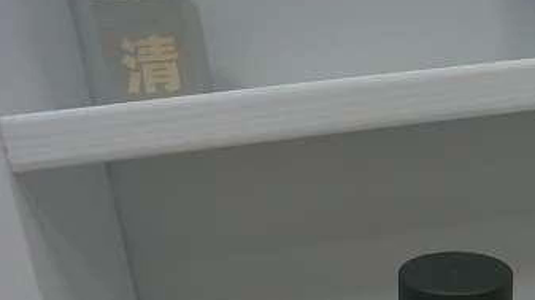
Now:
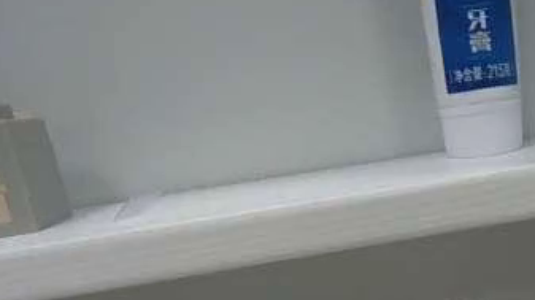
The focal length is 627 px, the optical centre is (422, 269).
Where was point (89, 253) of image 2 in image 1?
[266, 111]
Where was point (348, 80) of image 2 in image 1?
out of view
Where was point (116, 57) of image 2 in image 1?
out of view
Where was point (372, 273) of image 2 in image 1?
[478, 186]
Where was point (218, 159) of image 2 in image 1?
[340, 67]
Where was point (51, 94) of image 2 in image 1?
out of view
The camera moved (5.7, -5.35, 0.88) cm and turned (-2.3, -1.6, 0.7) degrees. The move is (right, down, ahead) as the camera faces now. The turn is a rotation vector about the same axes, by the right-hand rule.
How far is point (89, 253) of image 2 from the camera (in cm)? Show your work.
Same point in image 1: (266, 111)
Lens distortion: small
With the camera's turn undone = (266, 111) rotated by (2.3, 1.6, -0.7) degrees = (281, 87)
Parallax in x = 281 - 89 = 192 px
Pixels from centre = 281 - 422 = -141 px
Depth = (focal length · move right - pixels from centre · move ahead) / parallax = (627 · 5.7 - (-141) · 0.88) / 192 = (3573.9 - (-124.08)) / 192 = 3697.98 / 192 = 19.3 cm
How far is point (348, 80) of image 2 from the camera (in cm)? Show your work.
Same point in image 1: out of view, so can't triangulate
Depth ≈ 26.5 cm
